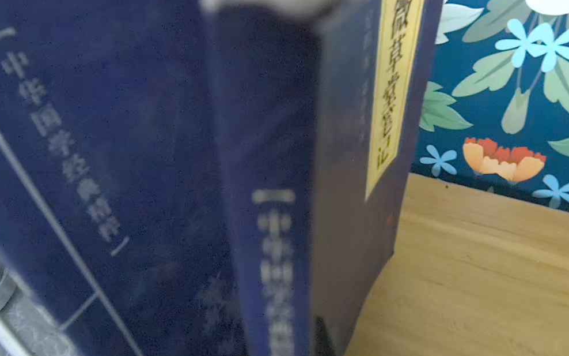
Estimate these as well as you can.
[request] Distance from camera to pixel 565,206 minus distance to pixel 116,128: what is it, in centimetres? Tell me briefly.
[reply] by 26.9 centimeters
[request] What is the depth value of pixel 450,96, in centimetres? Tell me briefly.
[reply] About 32.4 centimeters from the camera.
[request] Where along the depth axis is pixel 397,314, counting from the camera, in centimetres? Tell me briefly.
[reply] 20.9 centimeters, roughly.
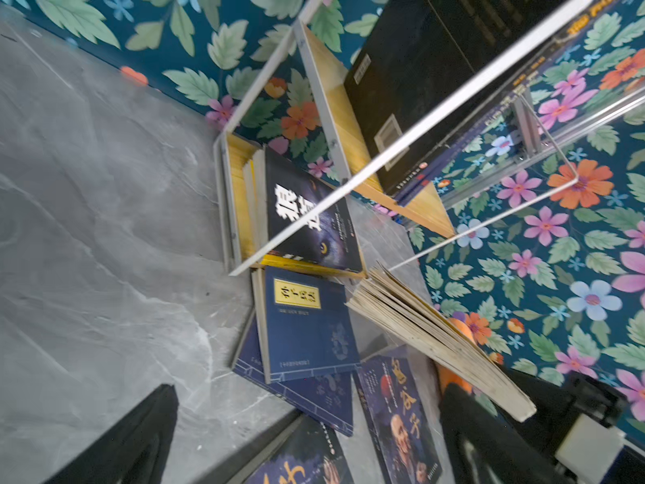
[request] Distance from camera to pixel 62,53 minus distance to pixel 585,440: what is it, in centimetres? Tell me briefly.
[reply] by 12.3 centimeters
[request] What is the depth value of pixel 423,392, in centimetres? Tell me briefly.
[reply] About 58.1 centimeters from the camera.
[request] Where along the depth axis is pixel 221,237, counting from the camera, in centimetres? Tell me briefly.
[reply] 35.9 centimeters, roughly.
